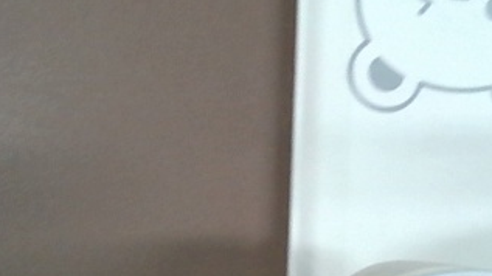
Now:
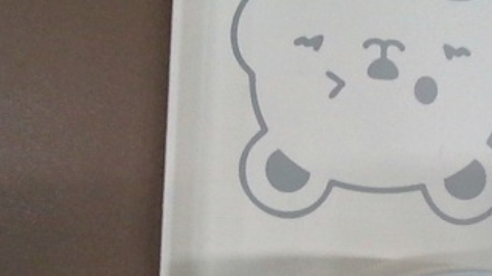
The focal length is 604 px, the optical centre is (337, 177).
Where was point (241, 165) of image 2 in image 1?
[349, 69]
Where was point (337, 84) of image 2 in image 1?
[425, 3]
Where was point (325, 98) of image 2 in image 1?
[415, 15]
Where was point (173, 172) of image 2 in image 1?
[300, 73]
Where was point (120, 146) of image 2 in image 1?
[250, 54]
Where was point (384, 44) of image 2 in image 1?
out of view
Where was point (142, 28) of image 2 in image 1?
out of view
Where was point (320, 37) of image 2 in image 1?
out of view
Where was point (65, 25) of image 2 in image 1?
out of view
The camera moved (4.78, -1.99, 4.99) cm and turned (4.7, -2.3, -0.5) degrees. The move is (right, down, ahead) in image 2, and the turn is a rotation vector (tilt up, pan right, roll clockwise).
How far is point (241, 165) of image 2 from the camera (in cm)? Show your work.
In image 1: (349, 69)
Lens distortion: small
Corrected for the turn = (349, 69) rotated by (-4.7, 2.3, 0.5) degrees = (374, 120)
Parallax in x = 374 - 241 = 133 px
Pixels from centre = 374 - 337 = 37 px
Depth = (focal length * move right - pixels from centre * move ahead) / parallax = (604 * 4.78 - 37 * 4.99) / 133 = (2887.12 - 184.63) / 133 = 2702.49 / 133 = 20.3 cm
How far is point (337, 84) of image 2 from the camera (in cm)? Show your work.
In image 1: (425, 3)
Lens distortion: small
Corrected for the turn = (425, 3) rotated by (-4.7, 2.3, 0.5) degrees = (449, 55)
Parallax in x = 449 - 337 = 112 px
Pixels from centre = 449 - 337 = 112 px
Depth = (focal length * move right - pixels from centre * move ahead) / parallax = (604 * 4.78 - 112 * 4.99) / 112 = (2887.12 - 558.88) / 112 = 2328.24 / 112 = 20.8 cm
